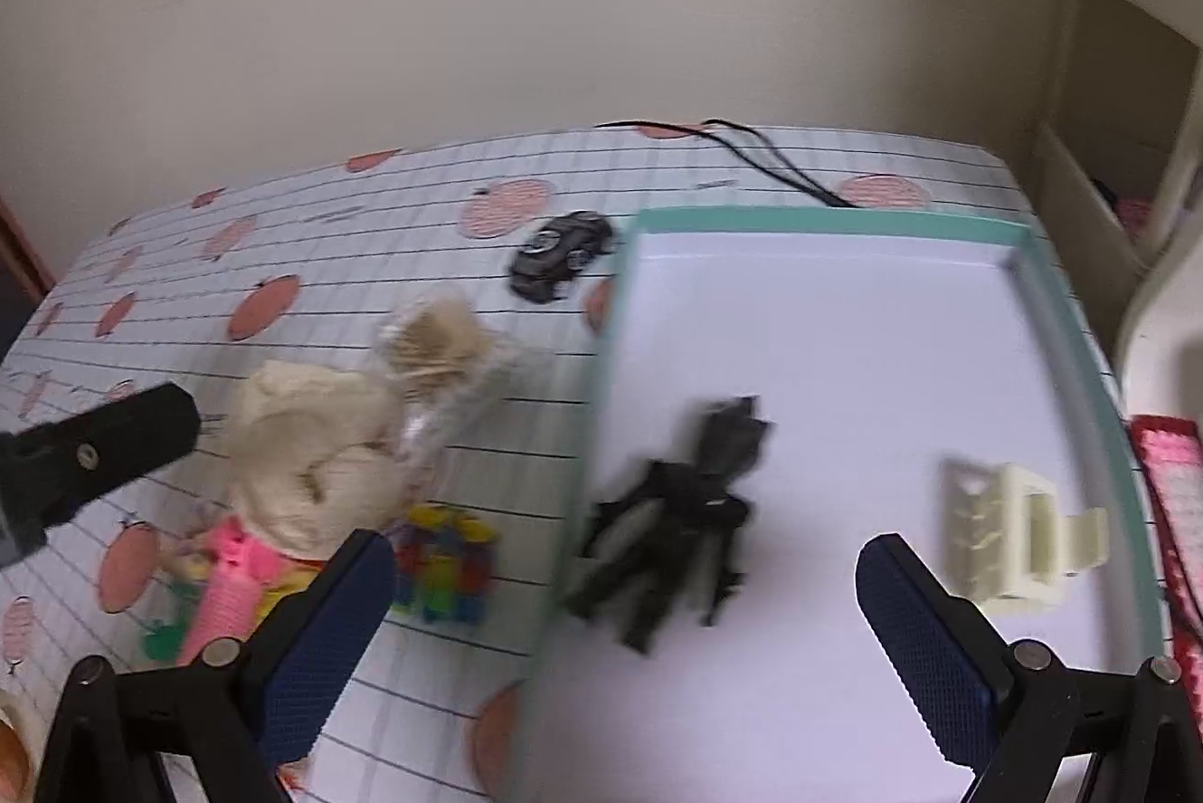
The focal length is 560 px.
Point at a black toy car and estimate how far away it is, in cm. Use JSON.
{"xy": [563, 254], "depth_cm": 27.3}
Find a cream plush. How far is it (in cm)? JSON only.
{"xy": [314, 458], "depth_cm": 20.6}
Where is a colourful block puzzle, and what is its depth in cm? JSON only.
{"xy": [440, 567], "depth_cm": 16.8}
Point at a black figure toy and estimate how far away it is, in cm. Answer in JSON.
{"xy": [676, 512], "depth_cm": 17.5}
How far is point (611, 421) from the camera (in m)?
0.23
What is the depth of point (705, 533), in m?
0.17
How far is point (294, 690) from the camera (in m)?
0.06
